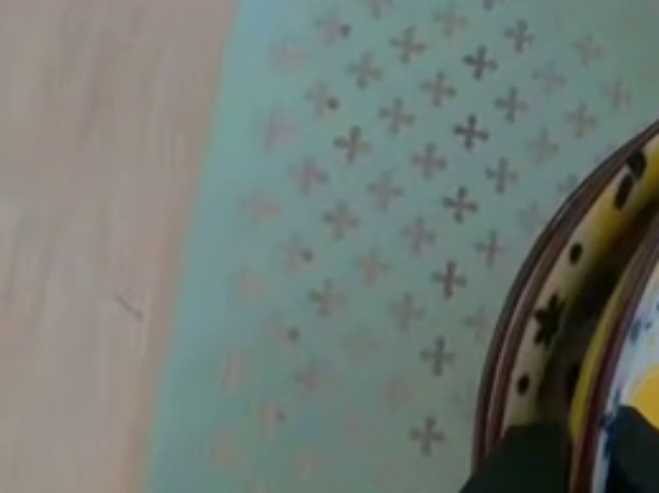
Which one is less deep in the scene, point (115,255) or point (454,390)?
point (454,390)
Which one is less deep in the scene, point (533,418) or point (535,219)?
point (533,418)
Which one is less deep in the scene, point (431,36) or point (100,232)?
point (431,36)
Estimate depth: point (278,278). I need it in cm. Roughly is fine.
17
